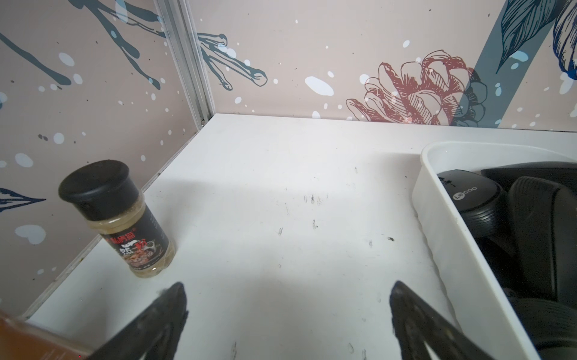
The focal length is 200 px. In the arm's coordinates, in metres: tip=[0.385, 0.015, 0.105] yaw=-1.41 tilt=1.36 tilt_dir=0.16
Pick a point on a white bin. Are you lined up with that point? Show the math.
White bin: at (438, 237)
Going straight down, the gripper lands at: (289, 349)
Error right in the picture ≈ 0.136 m
Error up in the picture ≈ 0.067 m
Picture right, in the arm's axes = (cos(yaw), sin(yaw)) = (cos(-1.41), sin(-1.41)) = (0.160, -0.987)
Picture up, in the arm's axes = (-sin(yaw), cos(yaw)) = (0.987, 0.160)
Move = error right × picture right + error up × picture up = 0.136 × (0.160, -0.987) + 0.067 × (0.987, 0.160) = (0.088, -0.124) m
Target = tip + move = (0.385, 0.015) + (0.088, -0.124) = (0.473, -0.109) m
Length of the move = √(0.088² + (-0.124)²) = 0.152 m
Lined up (within 0.02 m)? 0.152 ≥ 0.02, so no
